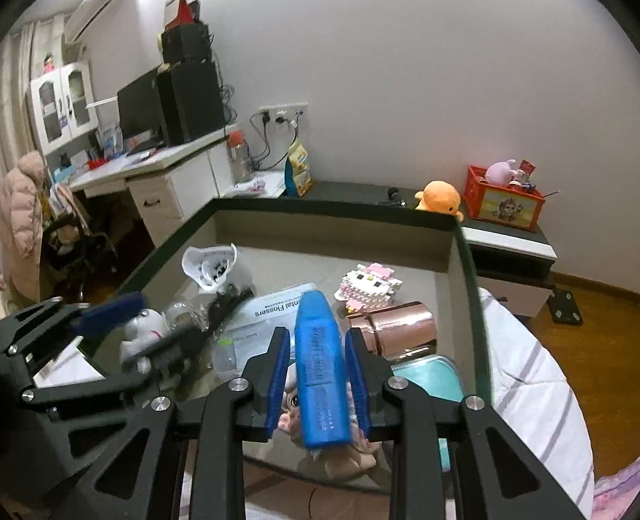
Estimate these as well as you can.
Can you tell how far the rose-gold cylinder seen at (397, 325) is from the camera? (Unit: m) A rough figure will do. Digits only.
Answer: 0.15
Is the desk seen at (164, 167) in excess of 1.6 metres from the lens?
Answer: Nope
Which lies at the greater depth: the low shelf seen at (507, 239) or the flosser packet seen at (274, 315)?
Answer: low shelf
